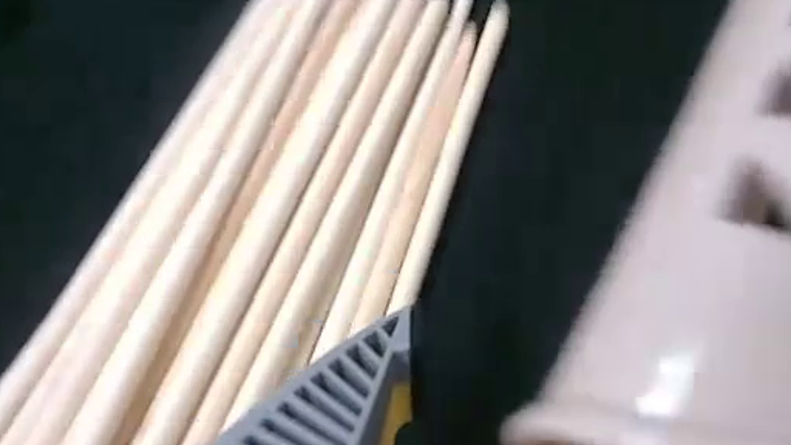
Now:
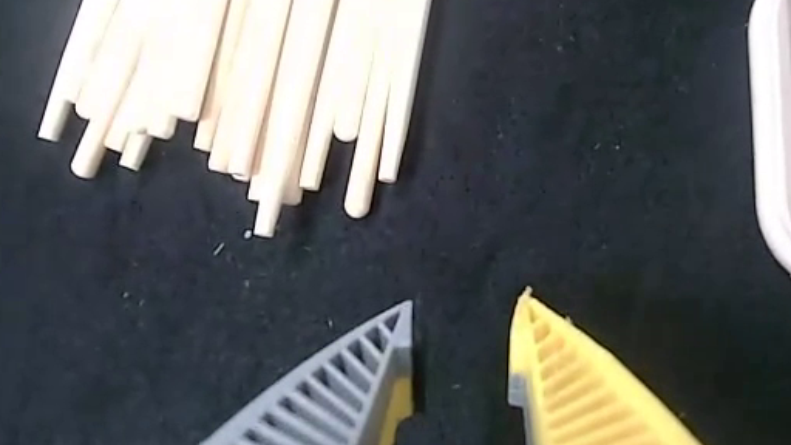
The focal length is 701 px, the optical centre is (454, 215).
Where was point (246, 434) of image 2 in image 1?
on the gripper
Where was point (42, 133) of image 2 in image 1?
out of view
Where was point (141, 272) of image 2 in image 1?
out of view
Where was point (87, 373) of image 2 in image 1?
out of view
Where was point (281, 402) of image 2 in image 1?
on the gripper
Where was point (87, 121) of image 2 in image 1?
out of view
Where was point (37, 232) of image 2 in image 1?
out of view
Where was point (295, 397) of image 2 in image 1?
on the gripper
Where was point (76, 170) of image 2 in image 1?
out of view
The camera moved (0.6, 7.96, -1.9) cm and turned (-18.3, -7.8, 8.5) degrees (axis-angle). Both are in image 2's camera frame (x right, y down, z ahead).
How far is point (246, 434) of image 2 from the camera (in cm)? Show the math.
Same point in image 1: it moves with the camera, so can't triangulate
Estimated depth: about 10.1 cm
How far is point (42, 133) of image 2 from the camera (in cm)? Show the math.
Same point in image 1: out of view, so can't triangulate
Estimated depth: about 17.8 cm
